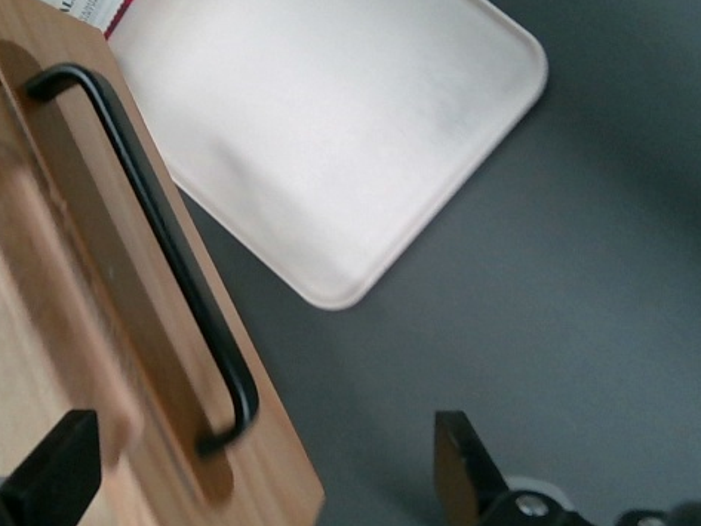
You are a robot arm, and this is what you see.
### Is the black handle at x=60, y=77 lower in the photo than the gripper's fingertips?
No

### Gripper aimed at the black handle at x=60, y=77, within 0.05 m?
No

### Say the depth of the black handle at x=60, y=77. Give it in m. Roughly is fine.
0.21 m

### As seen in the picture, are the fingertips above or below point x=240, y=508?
Above

